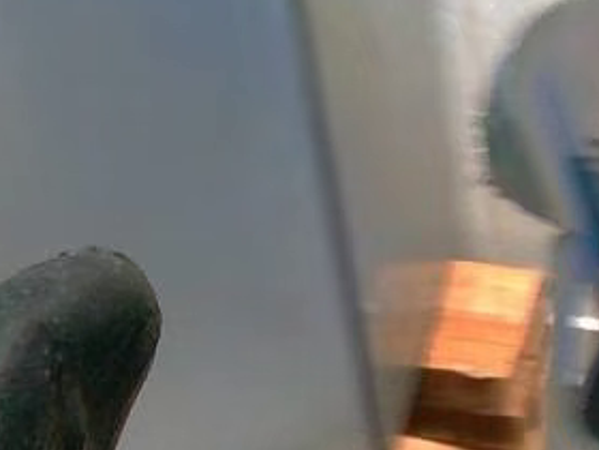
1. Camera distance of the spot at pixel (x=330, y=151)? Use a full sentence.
In this image, the depth of the spot at pixel (x=330, y=151) is roughly 0.566m.
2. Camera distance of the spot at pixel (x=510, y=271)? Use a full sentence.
In this image, the depth of the spot at pixel (x=510, y=271) is roughly 1.018m.
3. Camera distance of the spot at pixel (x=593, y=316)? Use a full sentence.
In this image, the depth of the spot at pixel (x=593, y=316) is roughly 0.589m.
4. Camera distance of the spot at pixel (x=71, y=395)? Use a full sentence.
In this image, the depth of the spot at pixel (x=71, y=395) is roughly 0.074m.
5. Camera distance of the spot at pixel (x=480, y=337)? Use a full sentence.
In this image, the depth of the spot at pixel (x=480, y=337) is roughly 0.937m.
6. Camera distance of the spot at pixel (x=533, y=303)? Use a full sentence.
In this image, the depth of the spot at pixel (x=533, y=303) is roughly 0.975m.
